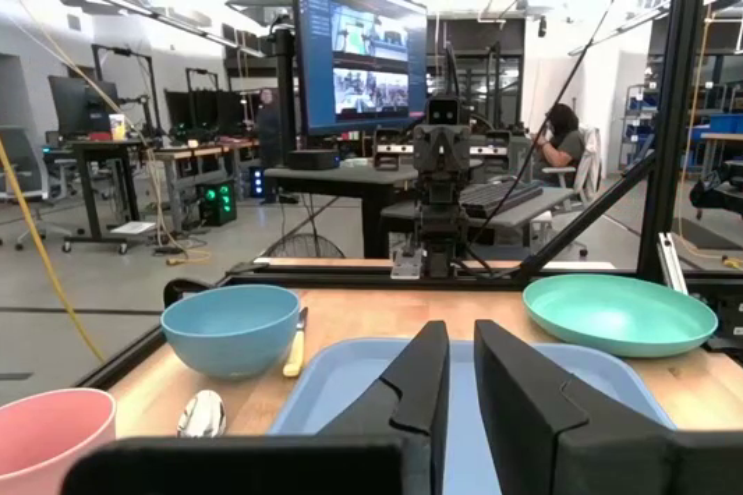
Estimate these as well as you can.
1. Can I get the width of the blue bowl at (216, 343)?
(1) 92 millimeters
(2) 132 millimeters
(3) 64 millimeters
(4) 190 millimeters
2
